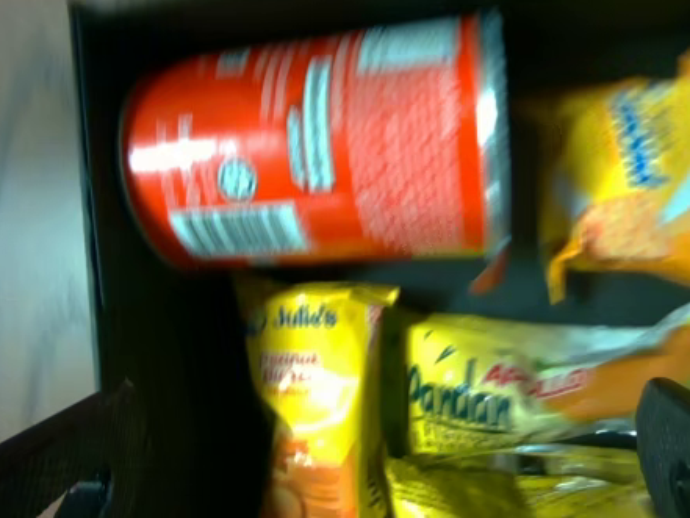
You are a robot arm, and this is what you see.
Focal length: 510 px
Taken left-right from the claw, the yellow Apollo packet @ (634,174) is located 7.1 cm to the right.
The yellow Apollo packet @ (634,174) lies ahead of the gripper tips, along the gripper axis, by 6.5 cm.
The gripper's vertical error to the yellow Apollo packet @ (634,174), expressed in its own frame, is 2.7 cm up.
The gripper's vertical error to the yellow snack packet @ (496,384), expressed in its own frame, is 3.2 cm down.
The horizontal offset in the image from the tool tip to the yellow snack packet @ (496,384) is 3.4 cm to the right.
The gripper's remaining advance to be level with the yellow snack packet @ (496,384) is 4.7 cm.
